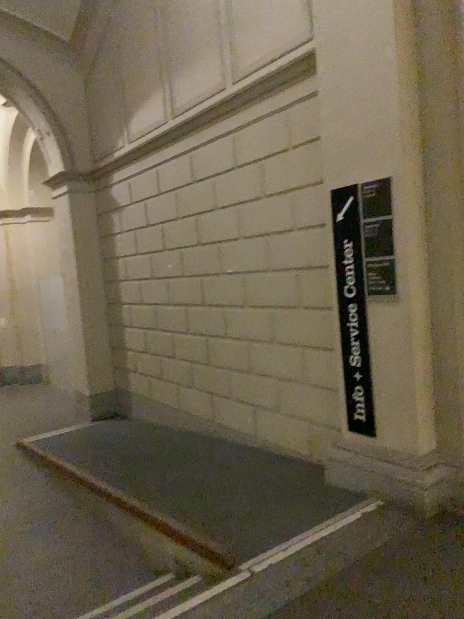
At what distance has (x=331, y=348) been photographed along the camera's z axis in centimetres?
351

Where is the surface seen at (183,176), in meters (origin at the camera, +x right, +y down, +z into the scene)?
(-0.44, -1.18, 4.78)

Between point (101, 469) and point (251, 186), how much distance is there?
2563 mm

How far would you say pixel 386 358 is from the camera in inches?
115

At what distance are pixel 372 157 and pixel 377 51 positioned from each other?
55cm

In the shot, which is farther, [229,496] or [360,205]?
[229,496]

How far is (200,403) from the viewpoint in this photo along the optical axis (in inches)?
195

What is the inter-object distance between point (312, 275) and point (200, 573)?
1971mm

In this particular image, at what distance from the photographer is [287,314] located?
3.80 m

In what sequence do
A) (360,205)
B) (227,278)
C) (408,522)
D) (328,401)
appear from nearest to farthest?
1. (408,522)
2. (360,205)
3. (328,401)
4. (227,278)

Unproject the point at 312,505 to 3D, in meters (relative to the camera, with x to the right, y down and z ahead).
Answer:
(0.47, 1.18, 2.99)

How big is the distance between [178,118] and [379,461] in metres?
3.45

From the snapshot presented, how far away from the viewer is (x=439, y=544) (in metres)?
2.47

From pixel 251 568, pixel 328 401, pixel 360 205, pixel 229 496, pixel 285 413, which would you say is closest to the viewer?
pixel 251 568

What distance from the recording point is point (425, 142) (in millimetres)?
2777

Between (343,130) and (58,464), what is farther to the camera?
(58,464)

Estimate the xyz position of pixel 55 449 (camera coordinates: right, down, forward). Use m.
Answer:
(-1.67, 1.40, 4.90)

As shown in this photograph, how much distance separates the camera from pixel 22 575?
3213mm

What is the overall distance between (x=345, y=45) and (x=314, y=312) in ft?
5.46

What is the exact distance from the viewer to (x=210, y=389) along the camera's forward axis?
4785mm

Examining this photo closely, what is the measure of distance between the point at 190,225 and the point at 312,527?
9.52ft

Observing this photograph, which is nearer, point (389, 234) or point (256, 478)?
point (389, 234)

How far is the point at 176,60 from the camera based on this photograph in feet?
15.8
